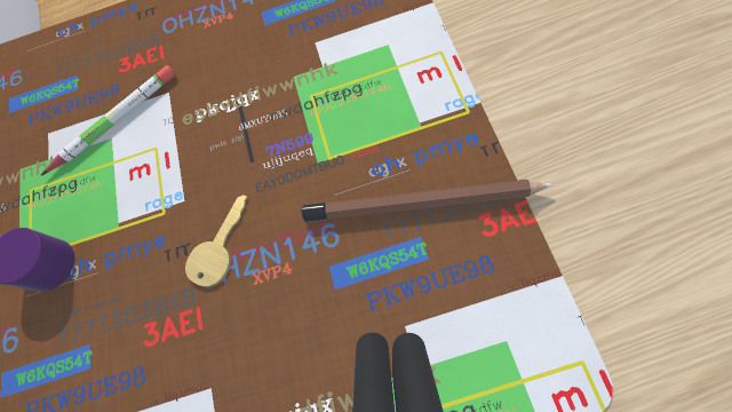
| the key at (214,252) observed depth (cm) | 26.5 |
| camera-nearest of the pencil at (421,199) and point (6,82) | pencil at (421,199) |
| nearer the camera, the cylinder at (34,260) or the pen at (111,118) | cylinder |
| point (697,32) depth value (cm) | 27.5 |
| more distant: point (82,200) or point (318,347) | point (82,200) |
| lens-to-point (617,323) distance (cm) | 22.4 |
| point (225,107) depth estimate (cm) | 30.5 |
| camera depth of point (74,108) (cm) | 32.4 |
